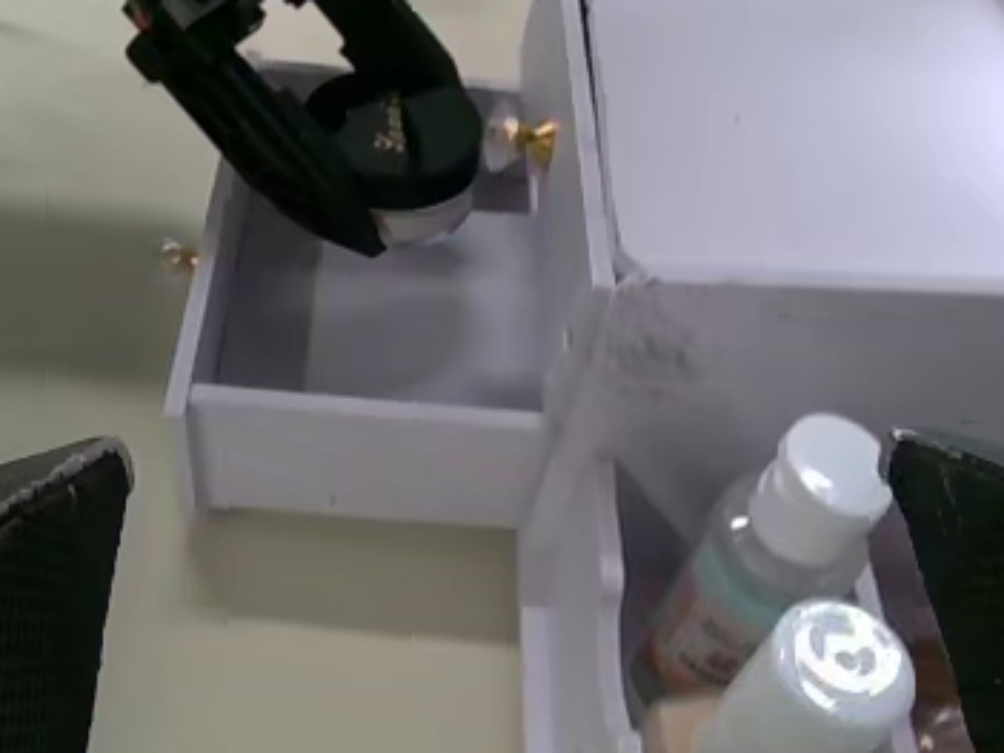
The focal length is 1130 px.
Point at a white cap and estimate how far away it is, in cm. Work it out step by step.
Location: (822, 493)
Endpoints: (784, 560), (861, 429)
Size in pixels = √((861 - 784)² + (560 - 429)²) = 152 px
Actual size ≈ 2.9 cm
Depth = focal length · actual size / size in pixels = 1130 · 2.9 / 152 = 21.6 cm
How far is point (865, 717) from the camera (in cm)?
17.6
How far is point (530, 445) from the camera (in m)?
0.288
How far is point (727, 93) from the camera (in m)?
0.261
